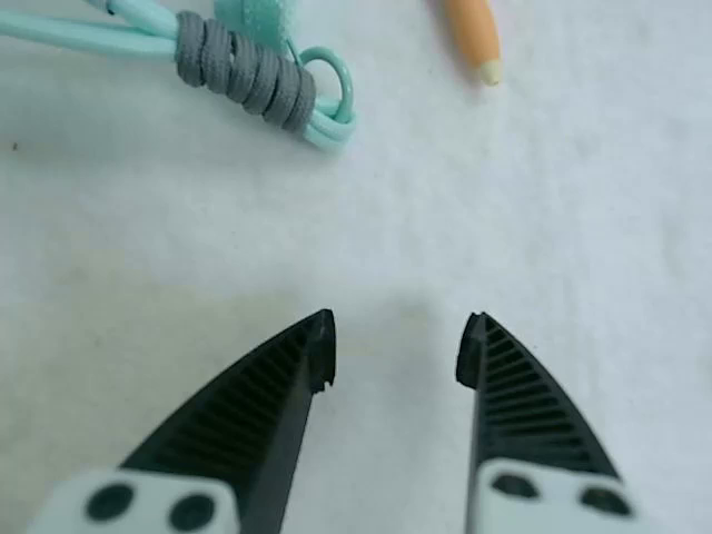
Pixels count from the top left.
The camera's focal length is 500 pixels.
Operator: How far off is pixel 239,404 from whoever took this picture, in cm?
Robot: 10.0 cm
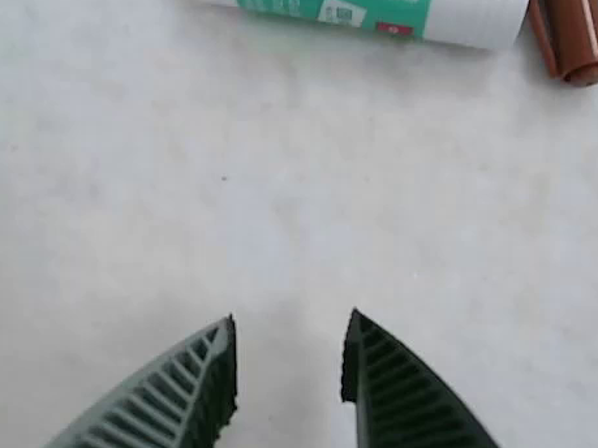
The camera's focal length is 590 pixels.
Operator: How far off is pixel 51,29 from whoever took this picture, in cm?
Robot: 17.4 cm
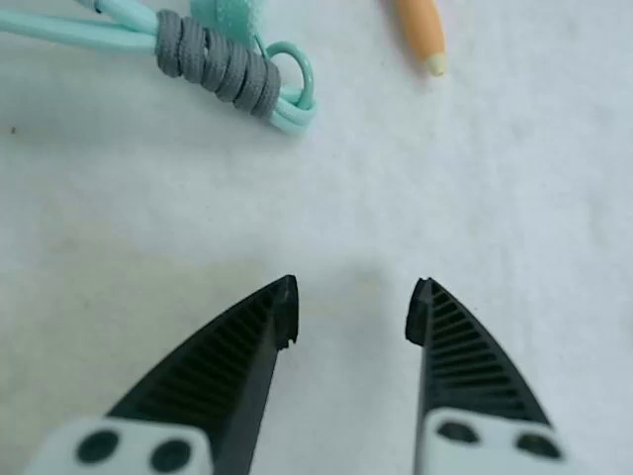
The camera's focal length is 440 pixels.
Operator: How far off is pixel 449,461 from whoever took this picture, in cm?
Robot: 7.3 cm
